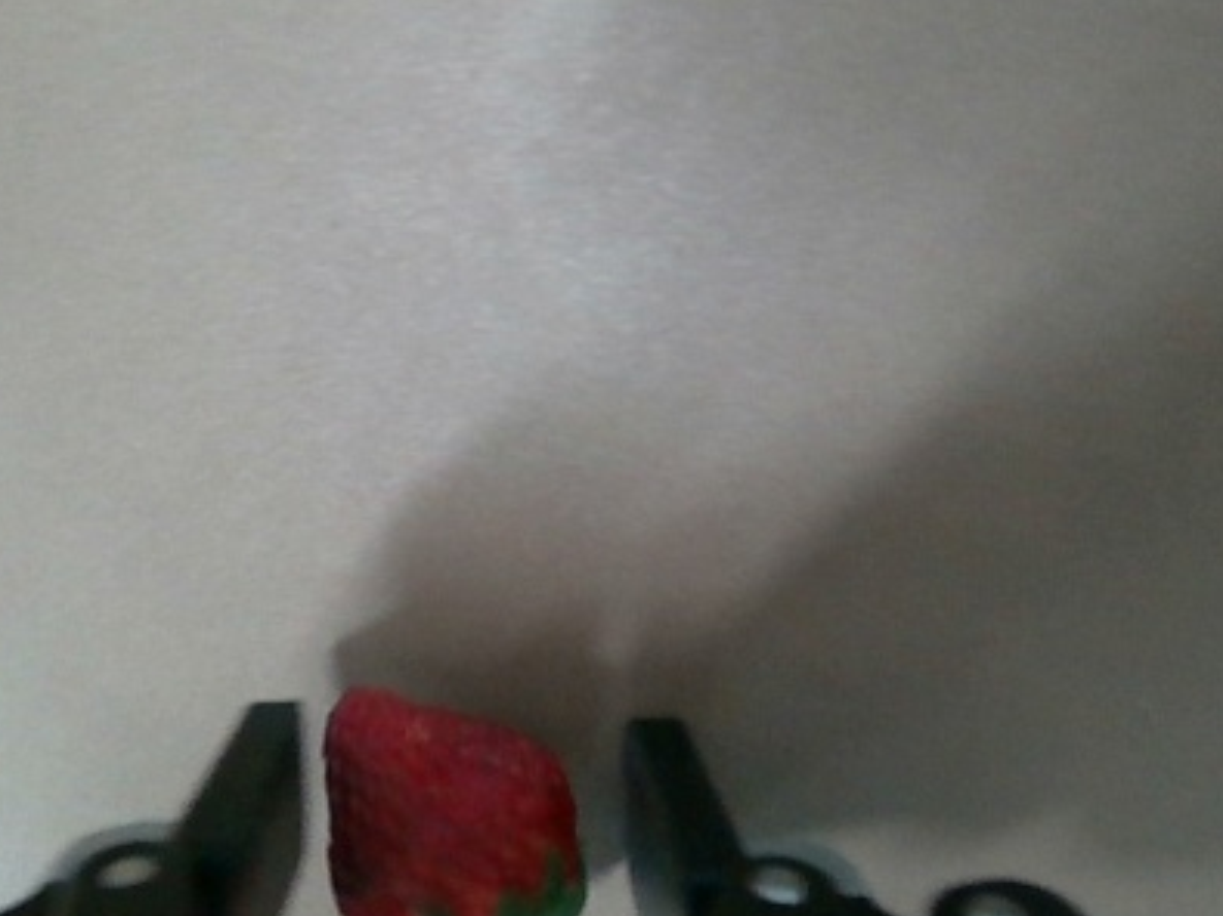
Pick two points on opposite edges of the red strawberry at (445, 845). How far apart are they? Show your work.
Physical size ≈ 2.9 cm
Endpoints: (329, 849), (577, 841)
Apparent size = sqrt((577 - 329)^2 + (849 - 841)^2) = 248 px
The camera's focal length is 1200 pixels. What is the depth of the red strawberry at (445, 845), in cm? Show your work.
Distance from the camera = focal length * physical size / apparent size = 1200 * 2.9 / 248 = 14.0 cm
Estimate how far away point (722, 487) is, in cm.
14.1
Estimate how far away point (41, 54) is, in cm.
15.4
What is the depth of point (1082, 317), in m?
0.125
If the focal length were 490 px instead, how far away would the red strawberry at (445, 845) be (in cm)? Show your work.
Distance from the camera = focal length * physical size / apparent size = 490 * 2.9 / 248 = 5.7 cm
